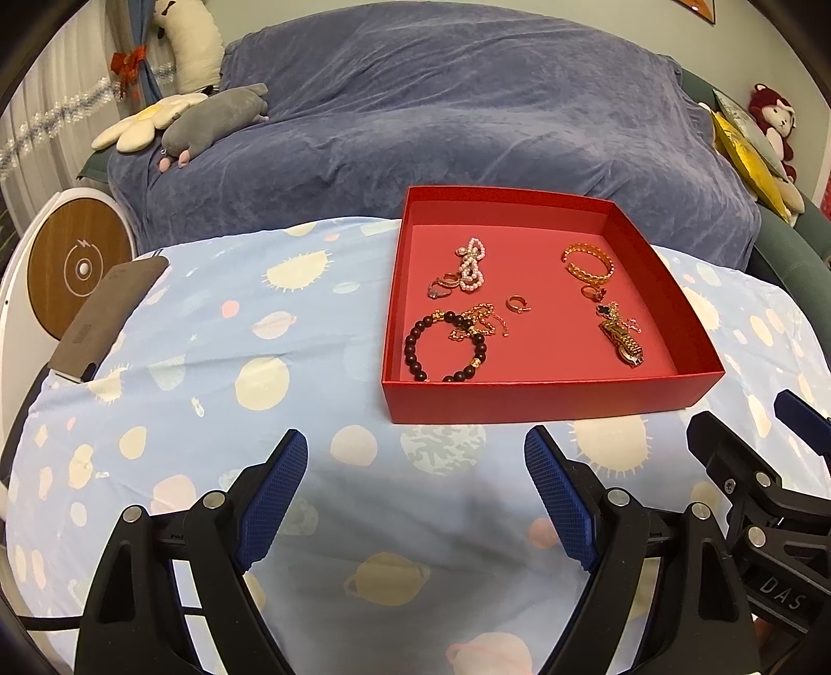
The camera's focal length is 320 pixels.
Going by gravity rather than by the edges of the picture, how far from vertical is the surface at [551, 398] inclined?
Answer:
0 degrees.
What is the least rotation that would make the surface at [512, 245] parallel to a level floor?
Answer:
2 degrees.
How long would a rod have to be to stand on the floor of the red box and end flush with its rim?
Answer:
4.6cm.
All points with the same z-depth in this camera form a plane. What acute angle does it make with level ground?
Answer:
40 degrees.
